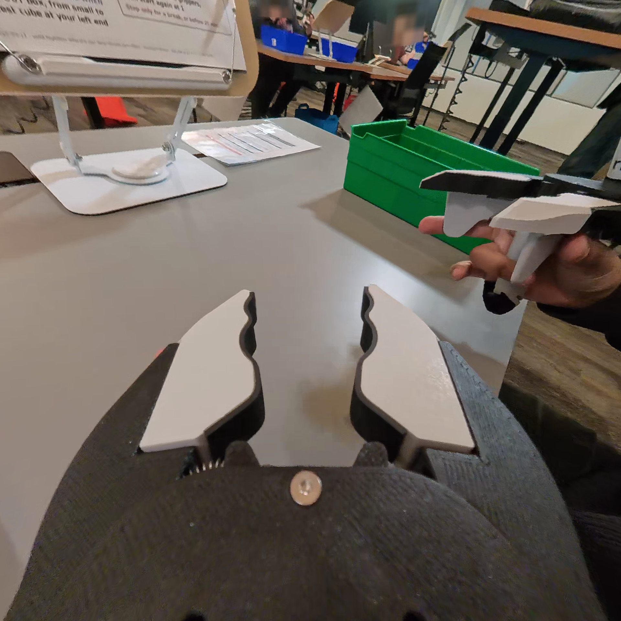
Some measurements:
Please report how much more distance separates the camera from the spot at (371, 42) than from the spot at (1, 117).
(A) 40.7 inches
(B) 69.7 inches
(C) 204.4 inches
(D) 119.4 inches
(A)

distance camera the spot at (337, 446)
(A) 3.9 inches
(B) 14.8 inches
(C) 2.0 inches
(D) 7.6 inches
(D)

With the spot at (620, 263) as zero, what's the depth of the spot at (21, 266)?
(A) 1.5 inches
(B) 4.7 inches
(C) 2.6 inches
(A)

